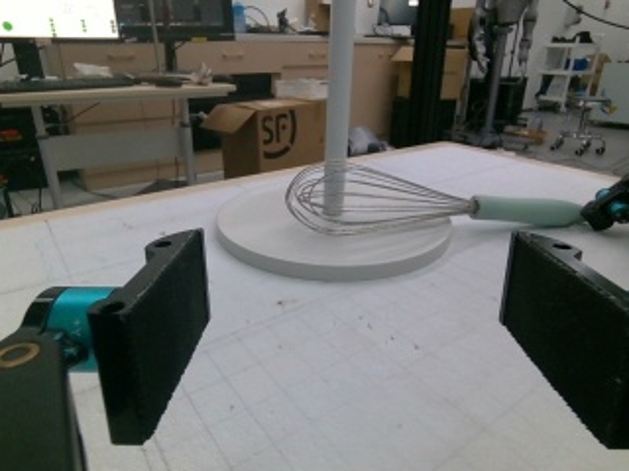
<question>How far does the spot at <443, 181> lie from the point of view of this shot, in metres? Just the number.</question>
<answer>0.53</answer>
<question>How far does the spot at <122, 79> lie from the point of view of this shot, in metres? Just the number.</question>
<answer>1.58</answer>
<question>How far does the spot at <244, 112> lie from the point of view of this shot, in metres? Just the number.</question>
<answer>1.79</answer>
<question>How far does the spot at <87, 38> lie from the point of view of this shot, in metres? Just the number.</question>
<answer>1.56</answer>
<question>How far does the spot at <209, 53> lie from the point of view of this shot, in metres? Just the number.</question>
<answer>2.50</answer>
